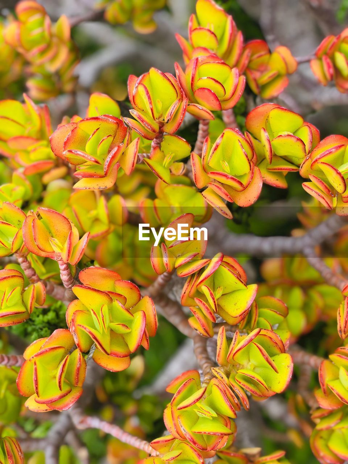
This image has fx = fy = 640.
width of the plant stem located at column 115, row 433 in scene: 0.009 meters.
range the rosette of leaves located at column 110, row 317 to the plant stem located at column 115, row 433: 0.120 meters.
gripper opening for the rosette of leaves located at column 110, row 317: 0.078 meters.
